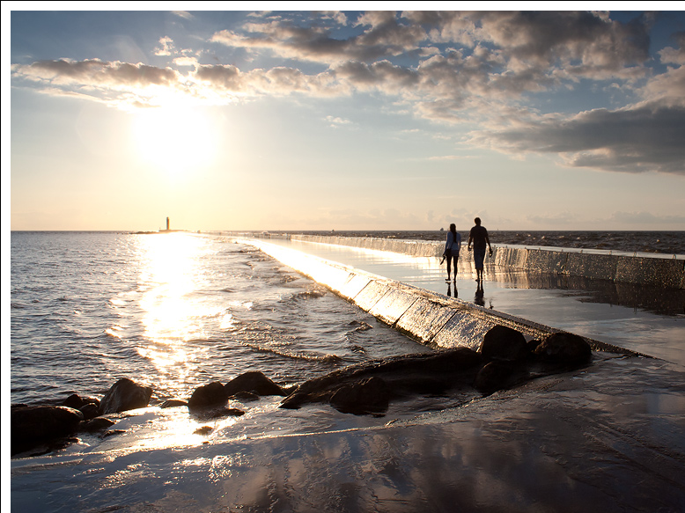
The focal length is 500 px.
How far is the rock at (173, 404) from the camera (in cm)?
598.0
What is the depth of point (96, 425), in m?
5.117
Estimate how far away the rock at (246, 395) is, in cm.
591.0
